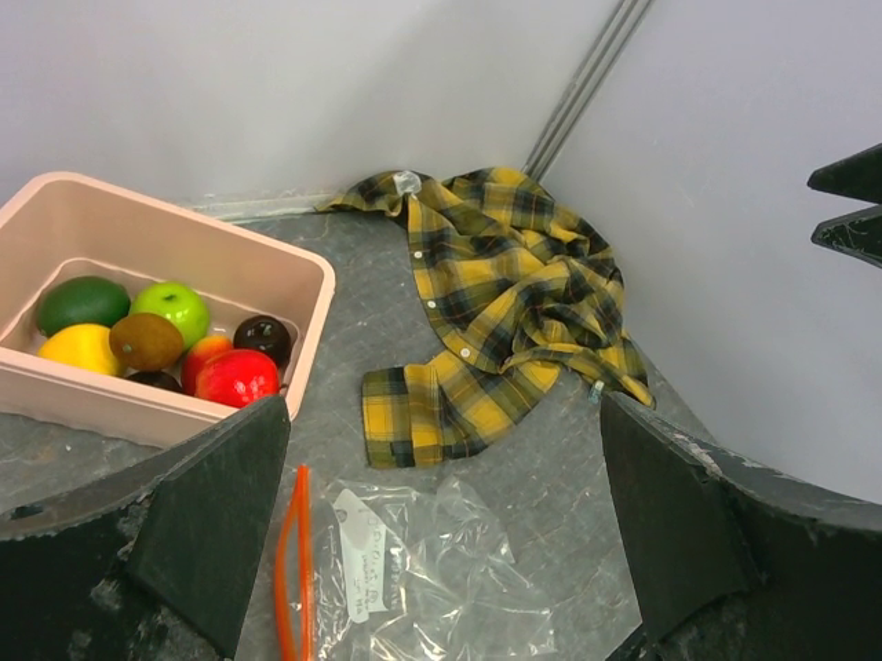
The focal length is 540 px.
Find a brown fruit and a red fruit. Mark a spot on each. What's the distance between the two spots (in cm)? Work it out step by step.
Brown fruit: at (145, 340), depth ≈ 48.6 cm
Red fruit: at (237, 378), depth ≈ 47.0 cm
Difference in the image plane ≈ 9.7 cm
Depth difference = 48.6 − 47.0 = 1.6 cm
Total distance = √(difference in the image plane² + depth difference²) = √(9.7² + 1.6²) = 9.8 cm
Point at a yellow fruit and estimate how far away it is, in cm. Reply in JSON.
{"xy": [80, 344], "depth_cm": 48.6}
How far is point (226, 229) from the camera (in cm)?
54.9
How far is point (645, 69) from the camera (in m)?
0.873
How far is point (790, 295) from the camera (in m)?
0.780
